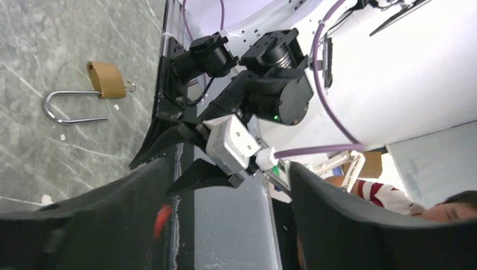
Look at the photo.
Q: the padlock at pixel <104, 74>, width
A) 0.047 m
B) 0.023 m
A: A
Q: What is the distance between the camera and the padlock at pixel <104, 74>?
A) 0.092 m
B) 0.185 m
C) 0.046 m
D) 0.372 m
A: D
